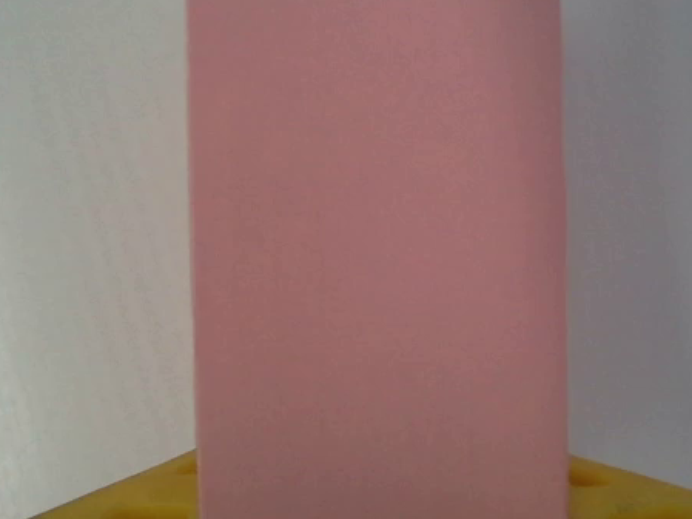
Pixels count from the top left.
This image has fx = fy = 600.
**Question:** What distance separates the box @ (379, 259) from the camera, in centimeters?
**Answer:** Approximately 5.9 cm

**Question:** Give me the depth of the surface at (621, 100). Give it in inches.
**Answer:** Approximately 6.8 in

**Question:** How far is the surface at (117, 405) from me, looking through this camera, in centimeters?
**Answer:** Approximately 16.2 cm

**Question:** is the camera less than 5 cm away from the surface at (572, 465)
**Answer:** No

